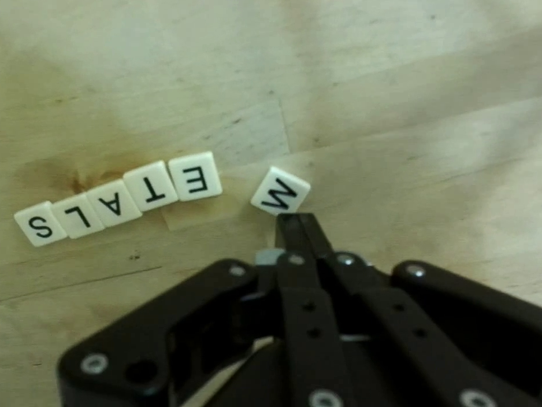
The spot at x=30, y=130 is 0.0 cm above the table.
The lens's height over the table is 16.1 cm.
